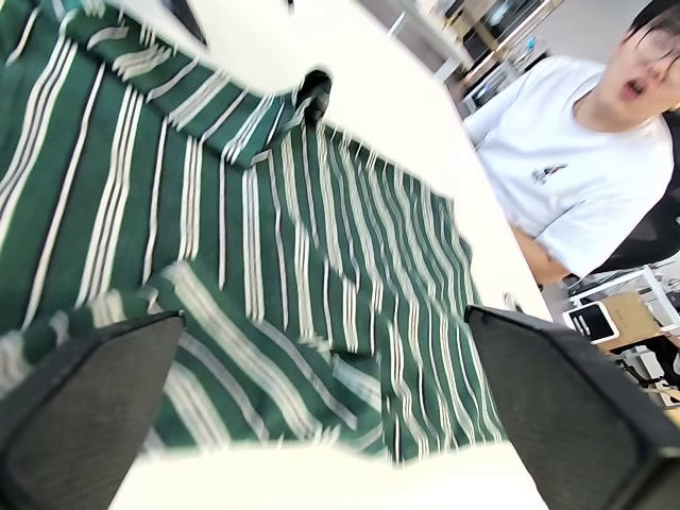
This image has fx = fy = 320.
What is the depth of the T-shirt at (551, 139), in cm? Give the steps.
Actual size ≈ 43.9 cm
Edges: (499, 93), (640, 218)
Size in pixels = √((640 - 499)² + (218 - 93)²) = 188 px
Depth = focal length · actual size / size in pixels = 320 · 43.9 / 188 = 74.7 cm
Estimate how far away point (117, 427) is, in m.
0.068
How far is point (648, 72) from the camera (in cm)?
55.1
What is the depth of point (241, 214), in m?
0.199
